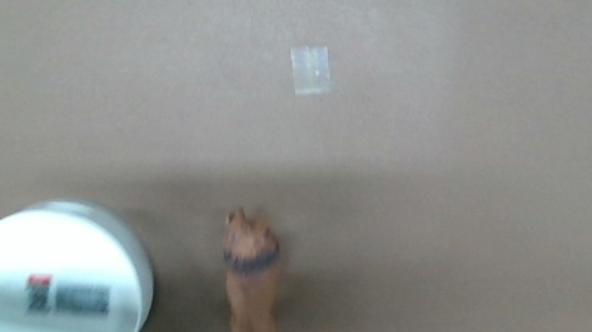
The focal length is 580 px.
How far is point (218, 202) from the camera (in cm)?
38.7
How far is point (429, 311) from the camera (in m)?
0.40
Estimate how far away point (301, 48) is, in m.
0.38
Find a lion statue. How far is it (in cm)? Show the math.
Position in the image: (251, 292)
Endpoints: (227, 293), (278, 291)
Span in the image = √((278 - 227)² + (293 - 291)²) = 51 px
Real span ≈ 3.2 cm
Distance = focal length × real span / span in the image = 580 × 3.2 / 51 = 36.4 cm
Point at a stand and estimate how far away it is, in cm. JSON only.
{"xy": [55, 292], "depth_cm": 36.4}
